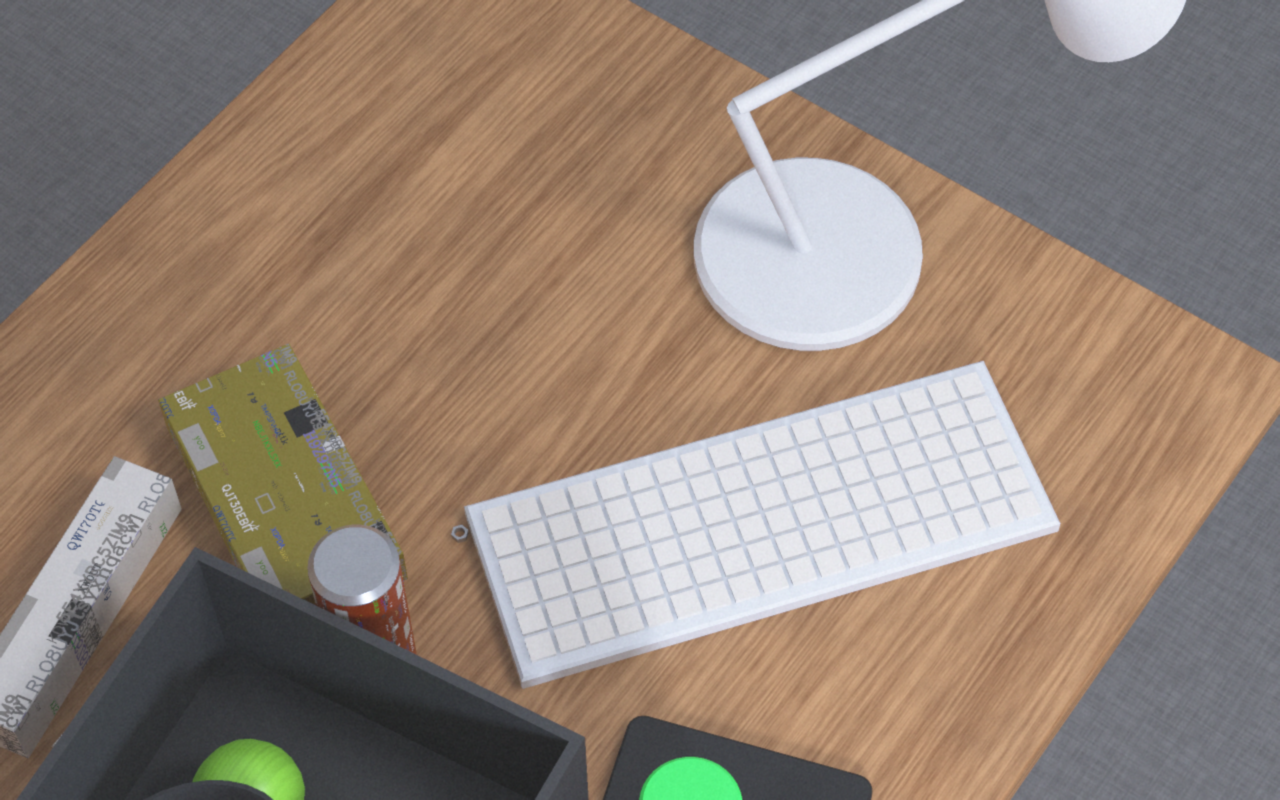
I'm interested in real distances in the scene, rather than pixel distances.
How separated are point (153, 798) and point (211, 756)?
44 millimetres

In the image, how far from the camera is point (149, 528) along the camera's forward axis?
156.1 cm

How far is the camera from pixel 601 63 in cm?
179.5

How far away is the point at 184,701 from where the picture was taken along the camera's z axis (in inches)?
59.64

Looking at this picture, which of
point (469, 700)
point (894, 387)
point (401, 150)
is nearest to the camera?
point (469, 700)

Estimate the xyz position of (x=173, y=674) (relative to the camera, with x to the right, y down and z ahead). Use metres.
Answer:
(-0.279, 0.164, 1.481)

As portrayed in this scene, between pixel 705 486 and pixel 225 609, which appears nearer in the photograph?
pixel 225 609

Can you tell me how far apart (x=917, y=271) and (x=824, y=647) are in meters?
0.28

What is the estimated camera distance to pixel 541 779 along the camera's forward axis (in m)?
1.45

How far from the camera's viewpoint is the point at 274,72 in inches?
70.53

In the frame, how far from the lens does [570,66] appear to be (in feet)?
5.88

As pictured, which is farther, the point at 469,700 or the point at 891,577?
the point at 891,577

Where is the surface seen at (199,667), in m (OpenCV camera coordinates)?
(-0.269, 0.164, 1.515)

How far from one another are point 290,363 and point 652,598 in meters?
0.29

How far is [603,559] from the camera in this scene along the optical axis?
1.56m

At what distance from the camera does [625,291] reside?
1.69 meters

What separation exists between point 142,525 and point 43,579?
0.07 m
